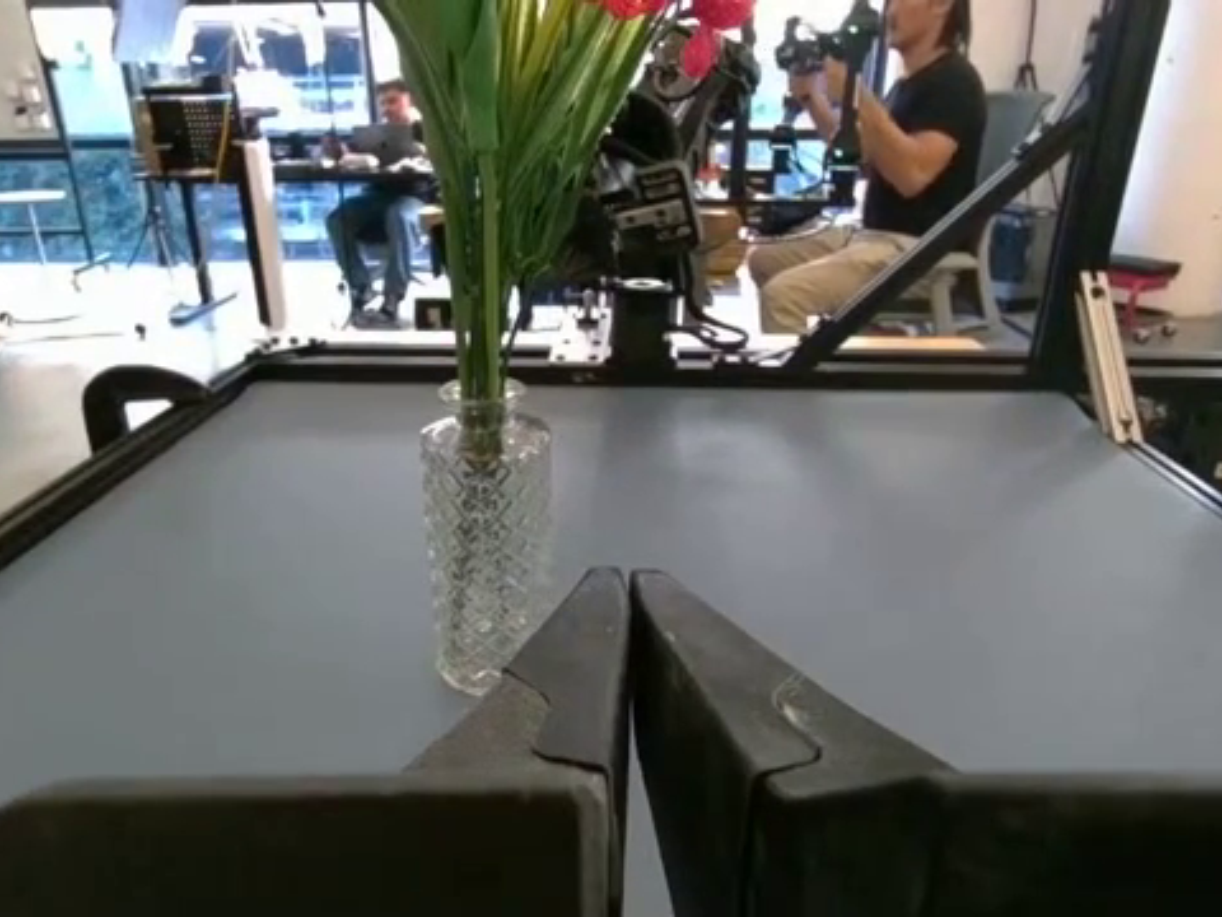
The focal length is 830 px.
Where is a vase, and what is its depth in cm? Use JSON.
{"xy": [487, 444], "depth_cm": 33.3}
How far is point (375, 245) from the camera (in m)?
3.750
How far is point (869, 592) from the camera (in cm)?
43.2
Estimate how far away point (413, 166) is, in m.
3.695
